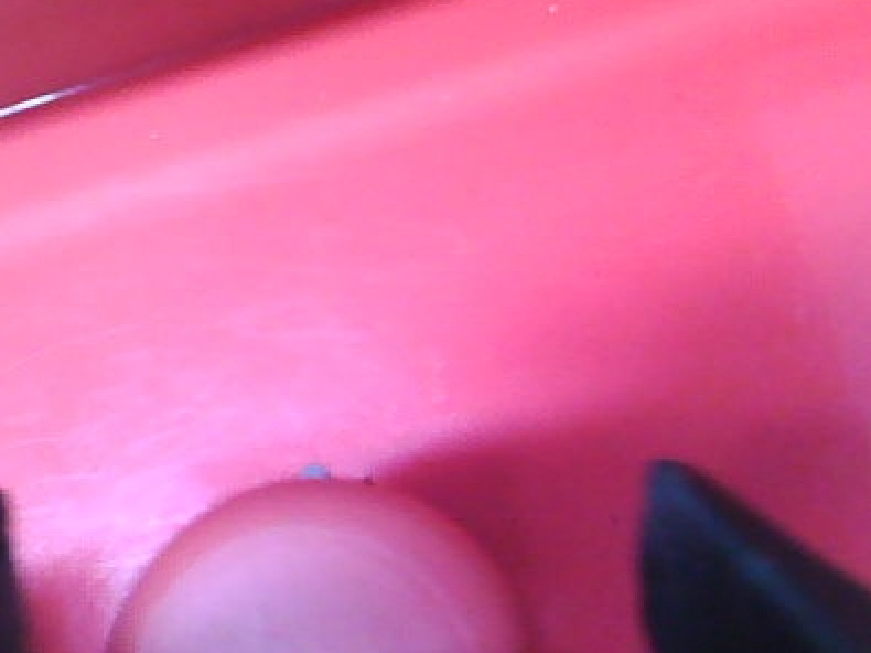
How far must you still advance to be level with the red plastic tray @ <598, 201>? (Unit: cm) 6.6 cm forward.
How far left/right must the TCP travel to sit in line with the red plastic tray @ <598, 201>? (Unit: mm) Roughly 40 mm right for the red plastic tray @ <598, 201>.
